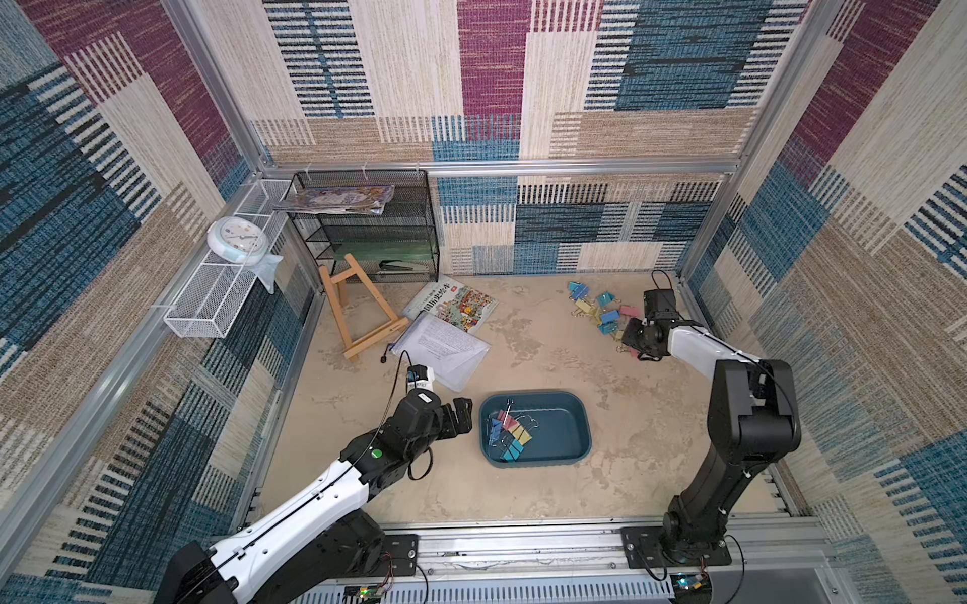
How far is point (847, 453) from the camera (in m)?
0.710
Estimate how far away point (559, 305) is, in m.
1.153
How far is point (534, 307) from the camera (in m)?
1.145
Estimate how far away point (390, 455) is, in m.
0.579
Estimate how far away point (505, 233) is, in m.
1.143
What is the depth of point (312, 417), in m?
0.951
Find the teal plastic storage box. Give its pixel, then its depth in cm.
(566, 441), 89.3 cm
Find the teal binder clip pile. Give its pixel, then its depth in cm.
(606, 297), 111.2 cm
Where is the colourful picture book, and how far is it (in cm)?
(467, 307), 113.9 cm
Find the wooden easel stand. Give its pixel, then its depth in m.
(397, 324), 1.050 m
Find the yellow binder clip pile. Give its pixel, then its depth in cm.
(583, 306), 114.0 cm
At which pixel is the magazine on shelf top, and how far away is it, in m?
(363, 200), 0.887 m
